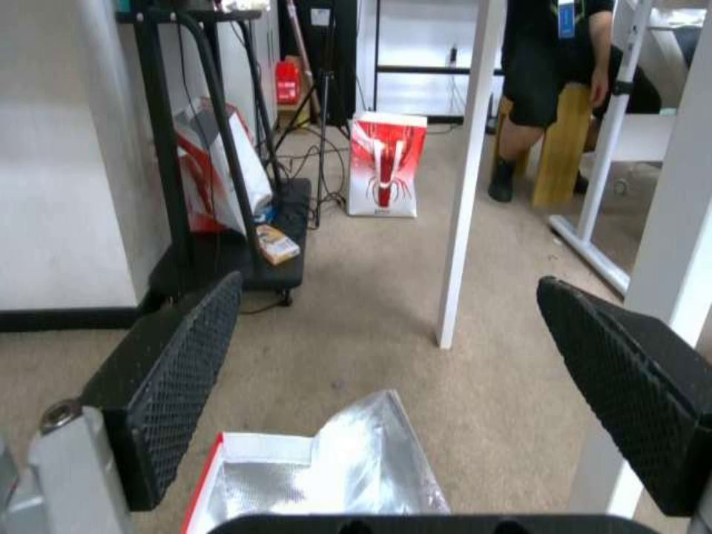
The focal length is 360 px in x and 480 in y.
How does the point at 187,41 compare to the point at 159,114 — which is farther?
the point at 187,41

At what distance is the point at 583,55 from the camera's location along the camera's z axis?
4.930ft

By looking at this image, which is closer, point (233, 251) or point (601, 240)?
point (233, 251)

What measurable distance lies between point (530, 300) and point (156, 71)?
1111 mm

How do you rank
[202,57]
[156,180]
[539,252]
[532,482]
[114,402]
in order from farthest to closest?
1. [539,252]
2. [156,180]
3. [202,57]
4. [532,482]
5. [114,402]

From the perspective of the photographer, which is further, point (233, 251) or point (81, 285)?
point (233, 251)

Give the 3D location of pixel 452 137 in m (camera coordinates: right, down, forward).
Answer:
(0.659, -0.685, 2.478)

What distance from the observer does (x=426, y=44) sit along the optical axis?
8.612 ft

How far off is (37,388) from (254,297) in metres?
0.508

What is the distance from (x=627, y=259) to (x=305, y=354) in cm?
122.0

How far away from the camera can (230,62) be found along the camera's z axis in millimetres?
1577

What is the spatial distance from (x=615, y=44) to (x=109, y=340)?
6.730 feet

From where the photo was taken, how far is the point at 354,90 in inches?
103.20

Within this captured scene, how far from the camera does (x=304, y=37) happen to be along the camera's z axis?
2.494 meters

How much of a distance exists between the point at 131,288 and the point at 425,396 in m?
0.762

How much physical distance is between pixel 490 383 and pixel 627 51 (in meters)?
0.878

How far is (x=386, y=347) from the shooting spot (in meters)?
0.928

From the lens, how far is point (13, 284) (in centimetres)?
87.8

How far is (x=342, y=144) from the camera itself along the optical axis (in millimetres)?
2216

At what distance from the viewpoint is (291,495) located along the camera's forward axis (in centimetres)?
37.1

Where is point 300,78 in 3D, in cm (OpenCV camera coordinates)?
(-39.8, -98.3, 245.5)

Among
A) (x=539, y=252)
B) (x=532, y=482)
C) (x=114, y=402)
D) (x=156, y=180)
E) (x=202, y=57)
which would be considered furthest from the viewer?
(x=539, y=252)

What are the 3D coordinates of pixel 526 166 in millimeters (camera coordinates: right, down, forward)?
(921, -422, 1949)
